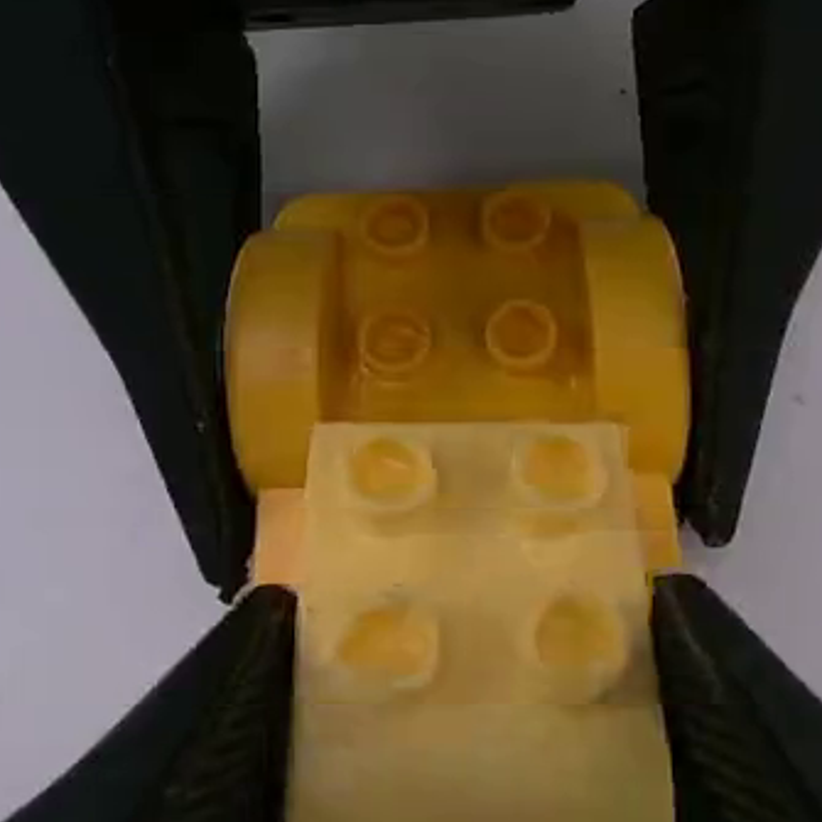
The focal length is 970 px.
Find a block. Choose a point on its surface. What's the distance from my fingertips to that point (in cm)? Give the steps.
Where the fingertips would meet: at (481, 636), depth: about 9.5 cm
Block: at (479, 715), depth: about 8.1 cm
Ahead = object depth - fingertip depth = 8.1 - 9.5 = -1.4 cm
Right of the fingertips: about 0.0 cm
Down from the fingertips: about 0.2 cm
Distance = sqrt(ahead^2 + right^2 + down^2) = sqrt((-1.4)^2 + 0.0^2 + 0.2^2) = 1.4 cm
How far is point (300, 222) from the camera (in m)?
0.115
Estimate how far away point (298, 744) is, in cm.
8.0
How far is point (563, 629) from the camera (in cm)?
8.4
